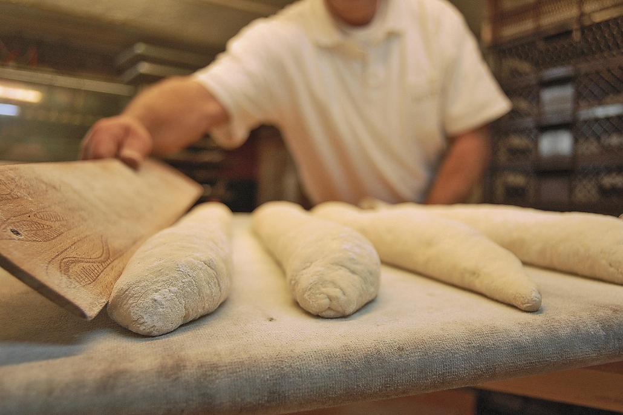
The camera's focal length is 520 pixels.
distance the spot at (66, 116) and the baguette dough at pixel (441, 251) 24.0 inches
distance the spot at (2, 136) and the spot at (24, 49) 5.1 inches
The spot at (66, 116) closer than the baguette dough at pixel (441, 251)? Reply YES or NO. NO
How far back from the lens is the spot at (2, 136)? 29.6 inches
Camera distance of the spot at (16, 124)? 29.9 inches
